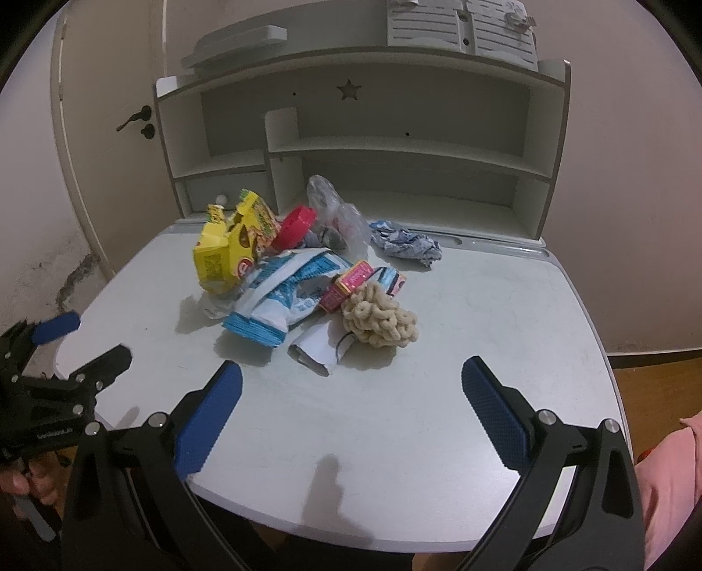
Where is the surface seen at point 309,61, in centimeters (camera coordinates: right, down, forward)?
(-7.0, -37.7, 32.5)

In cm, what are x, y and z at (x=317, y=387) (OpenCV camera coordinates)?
(-3.0, 8.8, 22.9)

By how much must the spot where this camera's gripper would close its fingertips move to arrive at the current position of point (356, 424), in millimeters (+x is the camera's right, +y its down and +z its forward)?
(3, 74, 72)

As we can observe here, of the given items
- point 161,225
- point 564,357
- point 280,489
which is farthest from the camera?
point 161,225

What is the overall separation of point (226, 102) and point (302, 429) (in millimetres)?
659

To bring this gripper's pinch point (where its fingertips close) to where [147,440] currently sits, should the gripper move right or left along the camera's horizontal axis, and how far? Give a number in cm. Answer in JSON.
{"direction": "left", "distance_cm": 5.9}

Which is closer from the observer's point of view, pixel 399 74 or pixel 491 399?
pixel 491 399

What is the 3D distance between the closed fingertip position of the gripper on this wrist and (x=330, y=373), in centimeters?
11.9

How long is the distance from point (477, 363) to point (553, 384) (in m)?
0.204

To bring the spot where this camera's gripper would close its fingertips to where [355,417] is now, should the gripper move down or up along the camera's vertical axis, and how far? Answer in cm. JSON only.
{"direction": "down", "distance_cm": 7.0}

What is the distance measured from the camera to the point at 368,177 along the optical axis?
55.5cm

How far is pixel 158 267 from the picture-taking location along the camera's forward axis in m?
0.381

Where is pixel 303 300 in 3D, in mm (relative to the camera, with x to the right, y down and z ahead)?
(-47, 11, 264)

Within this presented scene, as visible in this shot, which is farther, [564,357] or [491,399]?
[564,357]

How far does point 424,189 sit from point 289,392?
49.5 centimetres

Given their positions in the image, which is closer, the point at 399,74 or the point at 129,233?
the point at 399,74

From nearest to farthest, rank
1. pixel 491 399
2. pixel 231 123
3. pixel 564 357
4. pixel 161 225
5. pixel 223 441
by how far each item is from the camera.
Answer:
pixel 491 399
pixel 223 441
pixel 564 357
pixel 231 123
pixel 161 225

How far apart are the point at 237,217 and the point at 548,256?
47.0cm

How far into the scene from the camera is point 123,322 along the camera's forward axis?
11.24 inches

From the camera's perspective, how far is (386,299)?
0.220m

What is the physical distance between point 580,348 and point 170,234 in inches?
28.48

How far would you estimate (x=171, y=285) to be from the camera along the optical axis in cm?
34.4

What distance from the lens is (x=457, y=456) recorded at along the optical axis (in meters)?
0.172

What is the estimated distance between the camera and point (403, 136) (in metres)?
0.477

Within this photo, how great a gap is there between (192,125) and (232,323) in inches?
21.52

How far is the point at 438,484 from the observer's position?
0.514ft

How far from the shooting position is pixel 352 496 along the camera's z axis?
15.4 cm
